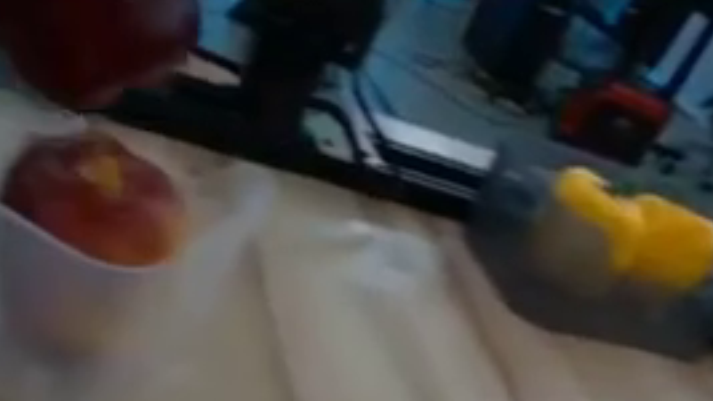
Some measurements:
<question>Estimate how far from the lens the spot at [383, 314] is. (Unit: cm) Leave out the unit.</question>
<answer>49.6</answer>
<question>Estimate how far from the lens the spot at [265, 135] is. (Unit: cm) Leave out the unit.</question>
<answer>59.8</answer>
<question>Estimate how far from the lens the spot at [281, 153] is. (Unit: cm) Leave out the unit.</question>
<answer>60.3</answer>
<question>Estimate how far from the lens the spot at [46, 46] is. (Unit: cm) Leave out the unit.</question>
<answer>20.0</answer>
